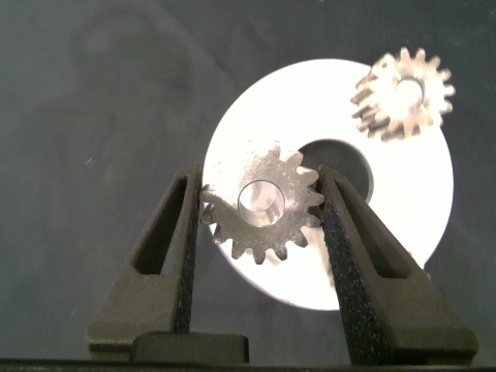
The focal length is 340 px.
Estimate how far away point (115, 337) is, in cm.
6.5
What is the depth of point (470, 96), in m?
0.20
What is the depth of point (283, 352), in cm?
19.6
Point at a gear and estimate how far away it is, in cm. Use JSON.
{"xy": [401, 102], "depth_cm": 16.6}
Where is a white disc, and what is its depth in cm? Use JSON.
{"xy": [293, 110], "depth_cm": 19.4}
